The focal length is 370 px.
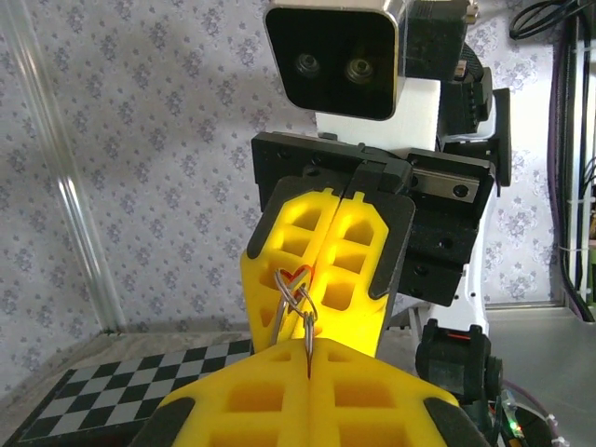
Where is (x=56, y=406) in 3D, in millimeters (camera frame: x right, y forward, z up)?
(-384, 564, -284)

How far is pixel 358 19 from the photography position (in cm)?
10.2

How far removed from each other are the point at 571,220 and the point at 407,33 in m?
0.677

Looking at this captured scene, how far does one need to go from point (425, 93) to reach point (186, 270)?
2.635 feet

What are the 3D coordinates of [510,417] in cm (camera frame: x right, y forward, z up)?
(26.6, 46.2, -24.7)

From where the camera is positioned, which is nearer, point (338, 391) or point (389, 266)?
point (338, 391)

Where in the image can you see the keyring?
[296,299]

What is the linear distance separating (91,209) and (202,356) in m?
0.476

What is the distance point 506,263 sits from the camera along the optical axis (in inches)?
27.64

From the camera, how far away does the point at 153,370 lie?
2.026 feet

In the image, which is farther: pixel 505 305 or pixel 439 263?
pixel 505 305

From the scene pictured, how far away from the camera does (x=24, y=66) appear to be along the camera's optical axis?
762 millimetres

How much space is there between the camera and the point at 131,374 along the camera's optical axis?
0.612 m

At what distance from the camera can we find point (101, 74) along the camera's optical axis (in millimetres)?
763

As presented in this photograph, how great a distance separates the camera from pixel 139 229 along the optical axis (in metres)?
0.851

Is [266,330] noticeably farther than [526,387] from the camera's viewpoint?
No

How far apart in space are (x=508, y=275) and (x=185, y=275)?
27.41 inches

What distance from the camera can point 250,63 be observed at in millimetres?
699
